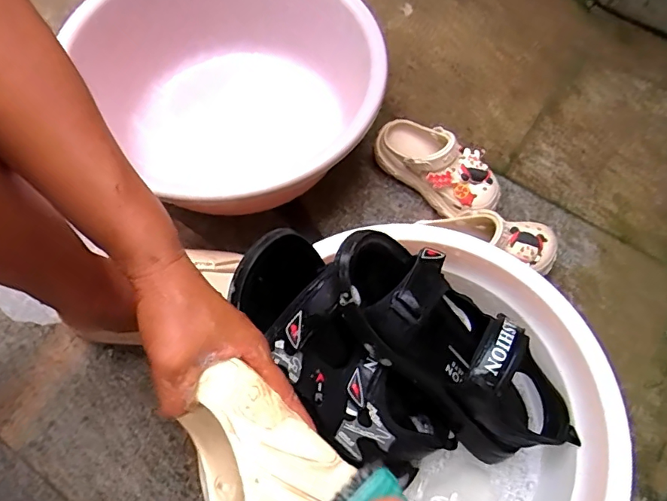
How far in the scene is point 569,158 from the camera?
66.1 centimetres

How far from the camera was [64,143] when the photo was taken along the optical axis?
0.998ft

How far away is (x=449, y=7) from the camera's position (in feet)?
2.627

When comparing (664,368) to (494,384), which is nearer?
(494,384)

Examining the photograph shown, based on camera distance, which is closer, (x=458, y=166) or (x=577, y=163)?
(x=458, y=166)

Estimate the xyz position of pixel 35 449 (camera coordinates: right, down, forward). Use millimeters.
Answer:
(-307, 205, 506)

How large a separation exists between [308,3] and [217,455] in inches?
21.74

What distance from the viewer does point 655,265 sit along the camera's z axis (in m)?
0.590

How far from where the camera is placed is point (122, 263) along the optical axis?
1.087 feet

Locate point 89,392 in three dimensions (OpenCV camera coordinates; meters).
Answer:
(-0.265, 0.154, 0.533)

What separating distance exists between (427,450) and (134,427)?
30.6 centimetres

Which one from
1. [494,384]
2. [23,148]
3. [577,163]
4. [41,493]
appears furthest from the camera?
[577,163]

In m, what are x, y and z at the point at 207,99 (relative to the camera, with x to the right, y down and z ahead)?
(-0.194, -0.233, 0.755)

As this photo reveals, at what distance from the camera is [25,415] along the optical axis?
20.55 inches

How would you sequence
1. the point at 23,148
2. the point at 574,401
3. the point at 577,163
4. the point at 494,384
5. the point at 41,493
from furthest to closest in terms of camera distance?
1. the point at 577,163
2. the point at 41,493
3. the point at 574,401
4. the point at 494,384
5. the point at 23,148

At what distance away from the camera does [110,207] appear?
0.317 meters

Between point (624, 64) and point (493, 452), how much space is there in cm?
61.7

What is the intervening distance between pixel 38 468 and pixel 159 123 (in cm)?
49.3

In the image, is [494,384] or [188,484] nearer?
[494,384]

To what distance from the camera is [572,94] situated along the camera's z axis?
0.712 metres

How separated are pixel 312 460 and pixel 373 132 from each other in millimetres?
491

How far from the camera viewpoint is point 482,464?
18.67 inches
